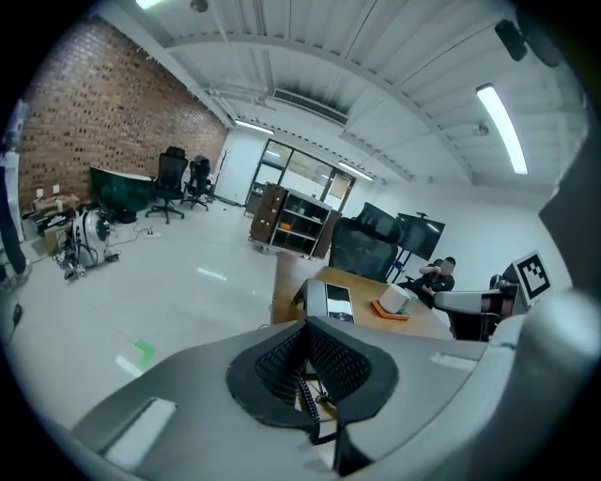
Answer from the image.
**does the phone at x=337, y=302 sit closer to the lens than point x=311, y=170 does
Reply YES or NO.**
YES

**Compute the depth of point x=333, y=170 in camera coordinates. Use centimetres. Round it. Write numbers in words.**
Four hundred ten centimetres

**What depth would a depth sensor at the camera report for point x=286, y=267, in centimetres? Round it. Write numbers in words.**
Fifty-two centimetres

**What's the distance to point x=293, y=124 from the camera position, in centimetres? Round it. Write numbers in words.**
Two hundred ninety-five centimetres

